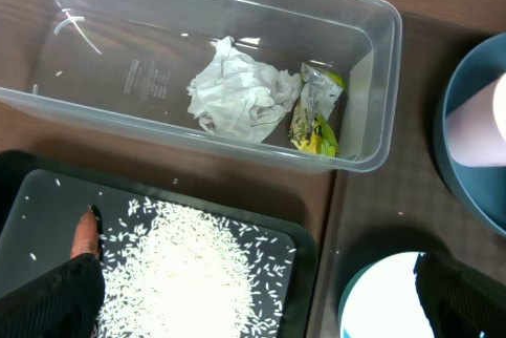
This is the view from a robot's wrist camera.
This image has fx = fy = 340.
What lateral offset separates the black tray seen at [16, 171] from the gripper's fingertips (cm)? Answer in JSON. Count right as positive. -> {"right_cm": -20.5}
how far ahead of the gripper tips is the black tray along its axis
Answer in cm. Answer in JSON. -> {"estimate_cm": 17.8}
